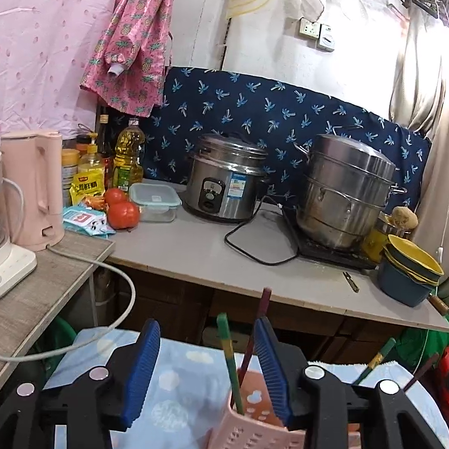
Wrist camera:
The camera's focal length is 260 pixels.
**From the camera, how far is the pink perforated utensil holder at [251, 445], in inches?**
~8.2 in.

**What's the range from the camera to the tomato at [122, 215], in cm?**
~65.0 cm.

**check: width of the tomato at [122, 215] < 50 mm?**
No.

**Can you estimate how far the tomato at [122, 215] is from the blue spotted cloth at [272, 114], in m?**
~0.690 m.

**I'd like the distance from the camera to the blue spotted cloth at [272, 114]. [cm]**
~88.0 cm.

